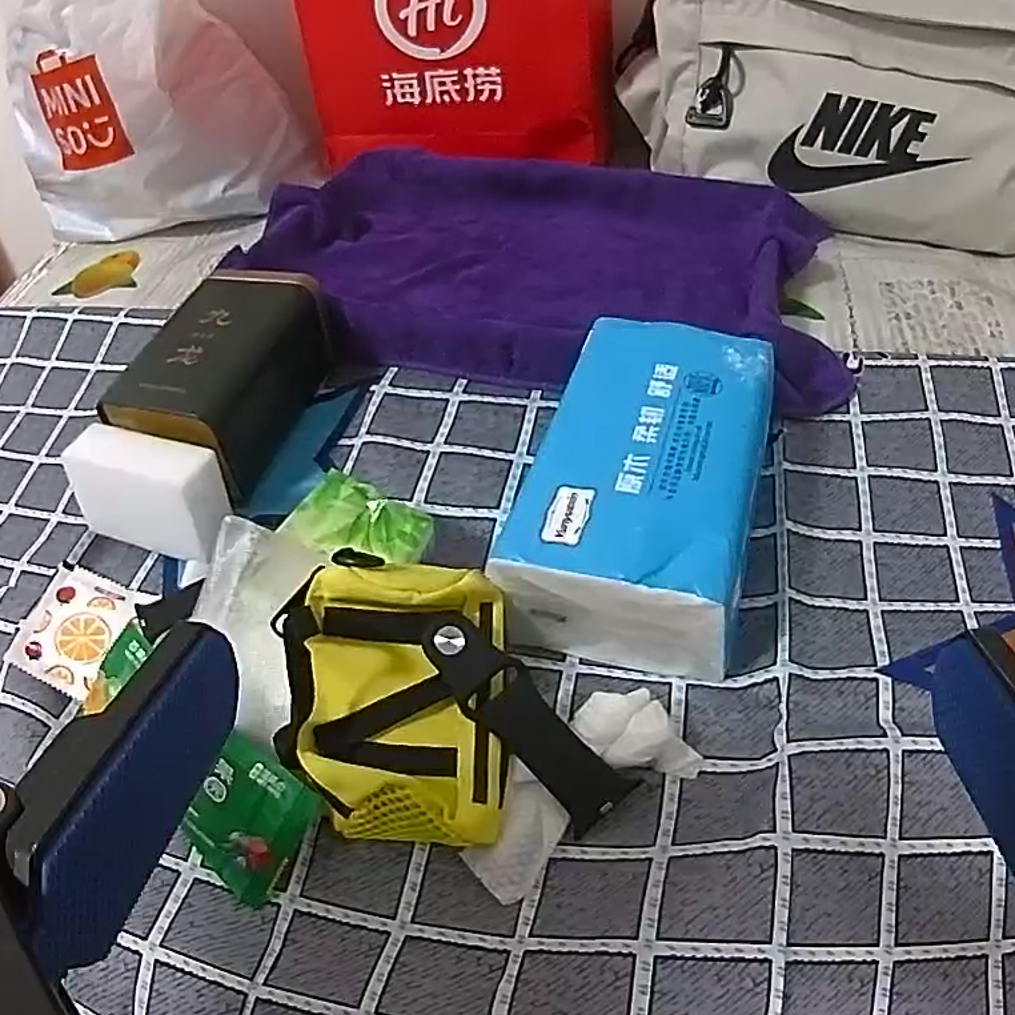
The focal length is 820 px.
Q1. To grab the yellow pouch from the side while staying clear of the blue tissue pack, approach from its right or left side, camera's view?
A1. Left.

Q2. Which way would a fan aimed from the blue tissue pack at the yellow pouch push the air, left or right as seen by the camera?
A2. Left.

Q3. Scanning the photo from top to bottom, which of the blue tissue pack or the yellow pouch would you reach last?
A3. The yellow pouch.

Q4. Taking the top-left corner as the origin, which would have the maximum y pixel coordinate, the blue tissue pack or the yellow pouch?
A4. The yellow pouch.

